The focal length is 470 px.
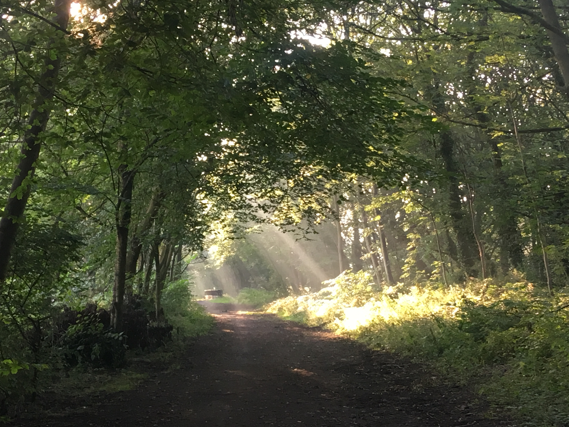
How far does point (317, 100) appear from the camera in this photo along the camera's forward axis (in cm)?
682

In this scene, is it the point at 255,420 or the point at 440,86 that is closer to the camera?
the point at 255,420

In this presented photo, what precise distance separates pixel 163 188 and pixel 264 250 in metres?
39.9

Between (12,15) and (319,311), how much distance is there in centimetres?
2126

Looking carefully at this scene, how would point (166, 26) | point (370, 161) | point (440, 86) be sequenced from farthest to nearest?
1. point (440, 86)
2. point (370, 161)
3. point (166, 26)

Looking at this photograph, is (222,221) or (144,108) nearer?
(144,108)

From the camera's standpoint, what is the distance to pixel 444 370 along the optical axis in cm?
916

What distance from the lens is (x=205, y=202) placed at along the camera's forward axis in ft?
52.9

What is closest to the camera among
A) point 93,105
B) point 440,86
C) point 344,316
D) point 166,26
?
point 166,26

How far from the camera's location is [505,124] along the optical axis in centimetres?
1461

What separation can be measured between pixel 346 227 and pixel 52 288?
1129 inches

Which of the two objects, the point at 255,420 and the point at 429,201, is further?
the point at 429,201

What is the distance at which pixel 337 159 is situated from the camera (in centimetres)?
813

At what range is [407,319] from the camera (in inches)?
545

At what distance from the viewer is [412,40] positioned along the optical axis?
10.8 metres

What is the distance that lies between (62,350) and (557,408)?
874 centimetres

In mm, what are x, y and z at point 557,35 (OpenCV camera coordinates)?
(5659, -3693, 9797)

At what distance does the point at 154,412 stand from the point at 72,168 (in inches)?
285

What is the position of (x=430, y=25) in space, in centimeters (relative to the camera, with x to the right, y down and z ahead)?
(308, -397, 995)

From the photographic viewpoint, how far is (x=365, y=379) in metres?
9.52

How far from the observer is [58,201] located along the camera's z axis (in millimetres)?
9352

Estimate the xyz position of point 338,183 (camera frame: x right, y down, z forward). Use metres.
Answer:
(1.83, -1.02, 15.88)

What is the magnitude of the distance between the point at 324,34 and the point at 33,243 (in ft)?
22.9
